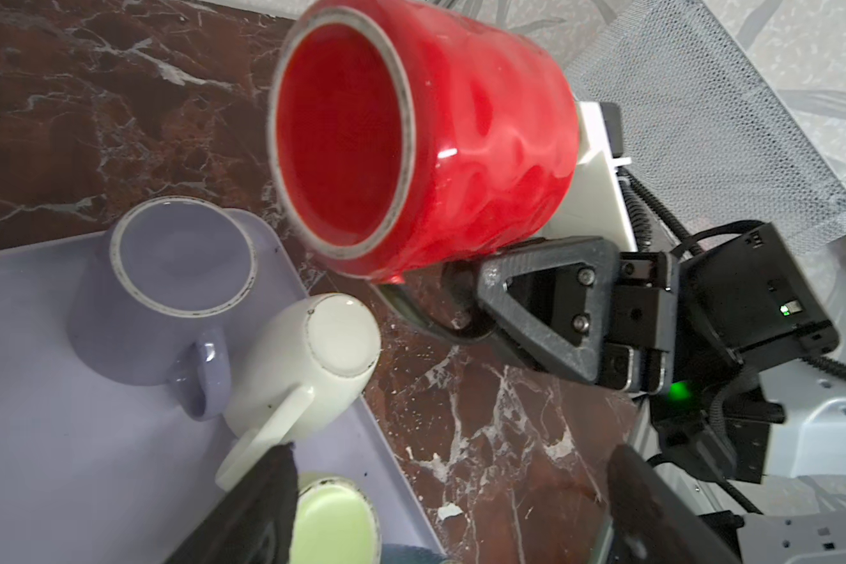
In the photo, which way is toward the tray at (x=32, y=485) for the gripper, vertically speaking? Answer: Down
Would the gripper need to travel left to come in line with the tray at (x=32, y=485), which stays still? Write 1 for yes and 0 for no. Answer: 1
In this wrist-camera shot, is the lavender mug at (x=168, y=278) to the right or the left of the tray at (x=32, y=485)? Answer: Right
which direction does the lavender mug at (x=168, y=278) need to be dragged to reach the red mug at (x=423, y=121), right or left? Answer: Right
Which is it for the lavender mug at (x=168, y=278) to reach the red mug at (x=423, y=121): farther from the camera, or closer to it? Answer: Closer
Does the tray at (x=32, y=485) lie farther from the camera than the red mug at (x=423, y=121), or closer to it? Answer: Farther
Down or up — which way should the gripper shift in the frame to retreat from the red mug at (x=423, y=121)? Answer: Down
